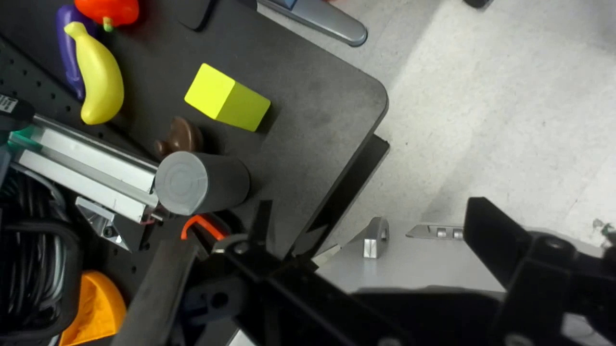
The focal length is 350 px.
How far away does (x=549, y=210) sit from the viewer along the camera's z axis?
947 mm

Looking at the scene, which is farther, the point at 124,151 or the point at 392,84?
the point at 392,84

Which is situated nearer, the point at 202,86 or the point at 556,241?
the point at 556,241

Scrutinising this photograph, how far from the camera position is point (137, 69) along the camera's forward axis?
34.0 centimetres

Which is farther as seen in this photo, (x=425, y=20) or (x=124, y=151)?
(x=425, y=20)

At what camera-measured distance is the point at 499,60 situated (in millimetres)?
985

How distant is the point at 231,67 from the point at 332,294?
10.54 inches

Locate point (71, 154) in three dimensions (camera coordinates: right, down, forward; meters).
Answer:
(-0.200, -0.017, 0.296)

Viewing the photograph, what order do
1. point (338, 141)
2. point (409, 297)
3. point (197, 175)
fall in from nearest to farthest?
point (409, 297), point (197, 175), point (338, 141)

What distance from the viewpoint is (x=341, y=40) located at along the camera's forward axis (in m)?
1.113

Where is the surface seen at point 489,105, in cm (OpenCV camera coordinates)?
(50.6, -19.3, 99.2)

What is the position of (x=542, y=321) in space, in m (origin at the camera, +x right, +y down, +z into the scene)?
(0.049, 0.031, 0.075)

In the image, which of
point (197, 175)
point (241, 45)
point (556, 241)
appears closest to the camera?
point (556, 241)

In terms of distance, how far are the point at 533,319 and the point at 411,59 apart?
42.61 inches

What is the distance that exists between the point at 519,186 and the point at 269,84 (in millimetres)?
911

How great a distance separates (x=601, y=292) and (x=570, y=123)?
1.030 metres

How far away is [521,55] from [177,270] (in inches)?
44.17

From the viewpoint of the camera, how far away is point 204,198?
244 millimetres

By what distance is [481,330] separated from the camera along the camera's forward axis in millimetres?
82

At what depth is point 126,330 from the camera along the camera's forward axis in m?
0.081

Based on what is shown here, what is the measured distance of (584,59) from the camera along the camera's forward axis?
92.6 centimetres

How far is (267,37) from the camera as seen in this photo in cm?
30.5

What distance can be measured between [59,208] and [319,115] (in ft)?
0.842
